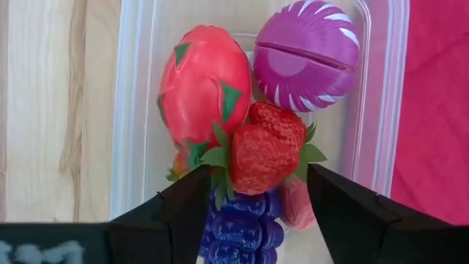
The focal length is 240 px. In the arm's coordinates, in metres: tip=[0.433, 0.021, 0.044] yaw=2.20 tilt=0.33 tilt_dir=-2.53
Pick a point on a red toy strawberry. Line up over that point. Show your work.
Red toy strawberry: pixel (261, 152)
Going straight down, the gripper lands at: (258, 173)
Offset right in the picture ≈ 0.001 m
Offset up in the picture ≈ 0.009 m
Picture right, in the arm's axes = (cos(yaw), sin(yaw)) = (cos(2.20), sin(2.20)) = (-0.589, 0.808)
Picture up, in the arm's axes = (-sin(yaw), cos(yaw)) = (-0.808, -0.589)
Move = offset right × picture right + offset up × picture up = 0.001 × (-0.589, 0.808) + 0.009 × (-0.808, -0.589) = (-0.008, -0.004) m
Target = tip + move = (0.433, 0.021) + (-0.008, -0.004) = (0.425, 0.017) m
Length of the move = √((-0.008)² + (-0.004)²) = 0.009 m
Lined up already (within 0.02 m)? 0.009 < 0.02, so yes
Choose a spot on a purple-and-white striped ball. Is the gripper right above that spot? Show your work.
Purple-and-white striped ball: pixel (306, 54)
Going straight down, the gripper lands at: (258, 173)
Offset right in the picture ≈ 0.022 m
Offset up in the picture ≈ 0.054 m
Picture right, in the arm's axes = (cos(yaw), sin(yaw)) = (cos(2.20), sin(2.20)) = (-0.589, 0.808)
Picture up, in the arm's axes = (-sin(yaw), cos(yaw)) = (-0.808, -0.589)
Move = offset right × picture right + offset up × picture up = 0.022 × (-0.589, 0.808) + 0.054 × (-0.808, -0.589) = (-0.057, -0.014) m
Target = tip + move = (0.433, 0.021) + (-0.057, -0.014) = (0.376, 0.007) m
Length of the move = √((-0.057)² + (-0.014)²) = 0.059 m
Lined up (within 0.02 m)? 0.059 ≥ 0.02, so no
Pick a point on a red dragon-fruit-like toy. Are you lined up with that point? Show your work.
Red dragon-fruit-like toy: pixel (201, 81)
Going straight down, the gripper lands at: (258, 173)
Offset right in the picture ≈ -0.026 m
Offset up in the picture ≈ 0.041 m
Picture right, in the arm's axes = (cos(yaw), sin(yaw)) = (cos(2.20), sin(2.20)) = (-0.589, 0.808)
Picture up, in the arm's axes = (-sin(yaw), cos(yaw)) = (-0.808, -0.589)
Move = offset right × picture right + offset up × picture up = -0.026 × (-0.589, 0.808) + 0.041 × (-0.808, -0.589) = (-0.018, -0.045) m
Target = tip + move = (0.433, 0.021) + (-0.018, -0.045) = (0.415, -0.024) m
Length of the move = √((-0.018)² + (-0.045)²) = 0.048 m
Lined up (within 0.02 m)? 0.048 ≥ 0.02, so no
